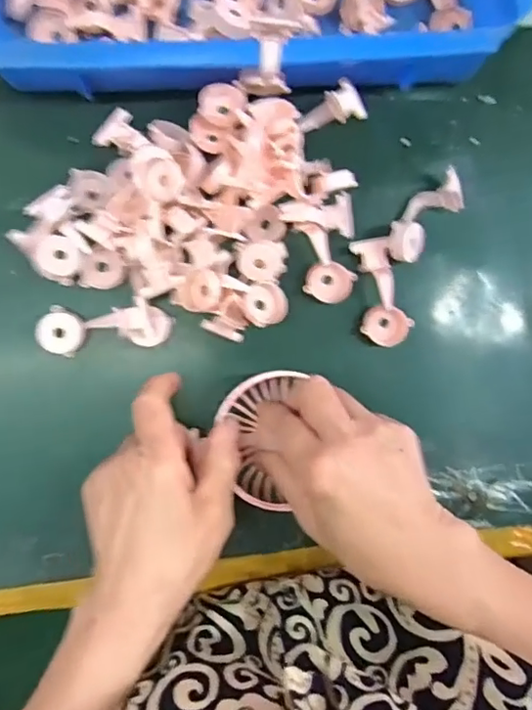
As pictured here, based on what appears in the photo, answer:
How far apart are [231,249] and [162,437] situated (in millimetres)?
132

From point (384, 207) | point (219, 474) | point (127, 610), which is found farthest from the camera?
point (384, 207)

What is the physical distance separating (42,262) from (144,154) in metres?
0.096

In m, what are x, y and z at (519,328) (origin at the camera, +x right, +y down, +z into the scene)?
(0.185, -0.021, 0.413)

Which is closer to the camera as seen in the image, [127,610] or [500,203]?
[127,610]

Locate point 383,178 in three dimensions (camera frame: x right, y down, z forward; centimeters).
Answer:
(8.7, -13.1, 40.9)

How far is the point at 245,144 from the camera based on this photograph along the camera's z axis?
352 millimetres

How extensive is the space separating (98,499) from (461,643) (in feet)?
0.707

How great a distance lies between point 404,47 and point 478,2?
0.068 metres

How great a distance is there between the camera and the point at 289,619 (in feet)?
1.167

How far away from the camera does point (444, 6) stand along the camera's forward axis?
1.277 feet

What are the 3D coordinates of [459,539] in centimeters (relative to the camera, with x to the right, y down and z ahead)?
(10.9, 10.3, 33.2)

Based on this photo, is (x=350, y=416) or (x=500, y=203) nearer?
(x=350, y=416)

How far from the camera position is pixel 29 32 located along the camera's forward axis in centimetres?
37.4

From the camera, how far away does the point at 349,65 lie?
38.5cm

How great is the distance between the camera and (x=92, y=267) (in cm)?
39.1

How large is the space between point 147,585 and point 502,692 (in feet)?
0.602

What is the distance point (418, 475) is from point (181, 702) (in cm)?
17.0

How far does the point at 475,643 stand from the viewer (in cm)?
31.6

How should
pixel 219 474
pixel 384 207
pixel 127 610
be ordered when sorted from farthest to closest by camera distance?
pixel 384 207, pixel 219 474, pixel 127 610

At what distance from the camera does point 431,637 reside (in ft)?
1.077

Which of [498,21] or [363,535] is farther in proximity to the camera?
[498,21]

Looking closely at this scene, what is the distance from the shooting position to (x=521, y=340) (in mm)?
412
